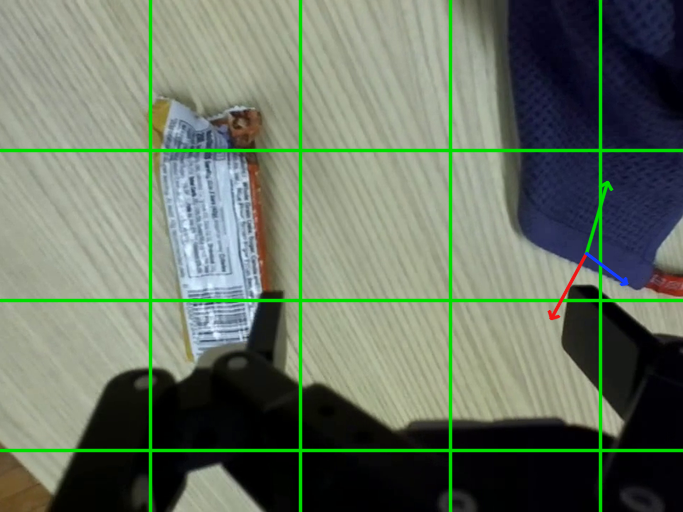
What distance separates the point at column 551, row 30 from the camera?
~22 cm
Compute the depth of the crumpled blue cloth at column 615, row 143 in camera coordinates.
~25 cm
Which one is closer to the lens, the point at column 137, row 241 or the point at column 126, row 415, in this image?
The point at column 126, row 415
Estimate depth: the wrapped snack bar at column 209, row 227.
~23 cm
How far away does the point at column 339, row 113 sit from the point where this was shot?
~24 cm
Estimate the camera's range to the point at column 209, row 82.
~23 cm
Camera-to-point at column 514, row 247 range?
~28 cm
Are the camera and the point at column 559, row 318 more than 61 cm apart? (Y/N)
N
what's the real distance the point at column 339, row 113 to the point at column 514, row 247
~12 cm
